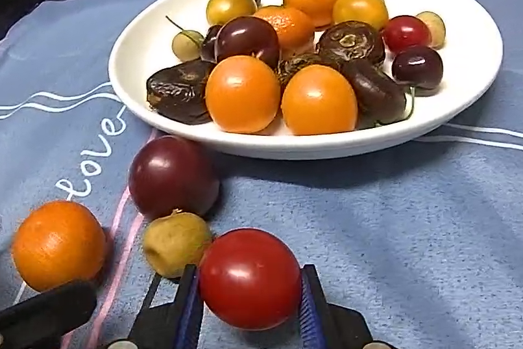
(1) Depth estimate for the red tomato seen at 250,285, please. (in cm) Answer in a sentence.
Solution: From where the picture was taken, the red tomato seen at 250,285 is about 10.6 centimeters away.
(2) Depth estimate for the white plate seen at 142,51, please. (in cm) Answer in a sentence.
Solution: From where the picture was taken, the white plate seen at 142,51 is about 26.8 centimeters away.
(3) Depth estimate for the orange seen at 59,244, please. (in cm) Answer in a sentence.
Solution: From where the picture was taken, the orange seen at 59,244 is about 14.6 centimeters away.
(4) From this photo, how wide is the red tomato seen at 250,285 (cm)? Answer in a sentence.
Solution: A gripper closing on the red tomato seen at 250,285 needs an opening of about 2.9 centimeters.
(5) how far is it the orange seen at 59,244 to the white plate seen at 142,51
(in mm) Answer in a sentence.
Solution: A string stretched from the orange seen at 59,244 to the white plate seen at 142,51 would measure 168 millimeters.
